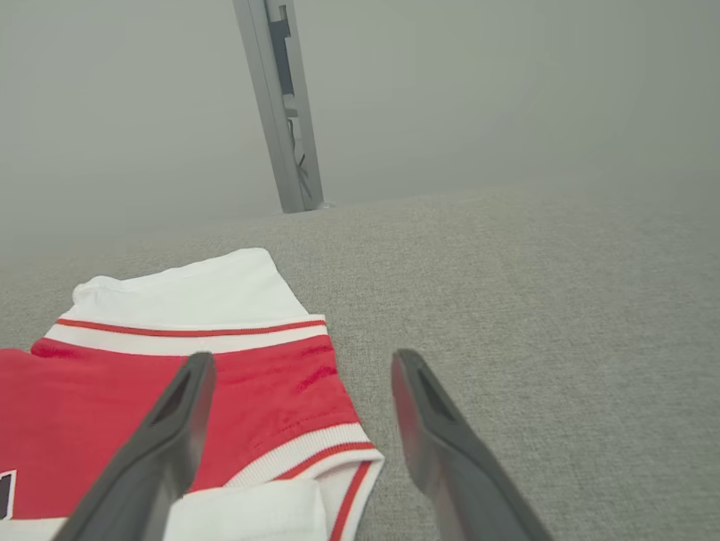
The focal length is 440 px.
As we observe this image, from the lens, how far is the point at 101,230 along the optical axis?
68.4 cm

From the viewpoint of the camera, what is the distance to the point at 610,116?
0.657 meters

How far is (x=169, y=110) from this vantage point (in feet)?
1.987

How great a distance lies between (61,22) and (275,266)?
0.517 m

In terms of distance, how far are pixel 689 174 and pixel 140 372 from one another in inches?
16.20

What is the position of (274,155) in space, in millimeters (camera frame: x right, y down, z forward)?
(-127, -166, 653)

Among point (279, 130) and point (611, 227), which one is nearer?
point (611, 227)

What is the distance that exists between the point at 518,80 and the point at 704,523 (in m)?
0.590

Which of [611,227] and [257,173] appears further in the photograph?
[257,173]

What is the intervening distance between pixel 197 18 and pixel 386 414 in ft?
1.872

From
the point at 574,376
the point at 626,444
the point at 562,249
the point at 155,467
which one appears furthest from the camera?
the point at 562,249

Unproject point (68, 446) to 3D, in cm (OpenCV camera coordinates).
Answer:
(-12.5, 7.4, 16.5)

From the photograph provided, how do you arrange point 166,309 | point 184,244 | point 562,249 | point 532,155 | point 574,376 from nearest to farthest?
point 574,376
point 166,309
point 562,249
point 184,244
point 532,155

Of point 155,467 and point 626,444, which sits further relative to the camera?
point 626,444

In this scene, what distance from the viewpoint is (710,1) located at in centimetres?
58.9

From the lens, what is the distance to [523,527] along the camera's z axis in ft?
0.209

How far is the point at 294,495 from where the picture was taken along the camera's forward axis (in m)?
0.137

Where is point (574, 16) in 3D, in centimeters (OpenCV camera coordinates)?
(25.0, -29.9, 59.2)

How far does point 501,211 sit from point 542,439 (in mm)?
202

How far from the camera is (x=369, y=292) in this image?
0.250 m

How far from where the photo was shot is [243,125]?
0.625 m

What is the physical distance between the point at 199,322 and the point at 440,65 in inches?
20.23

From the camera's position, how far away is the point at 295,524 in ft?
0.422
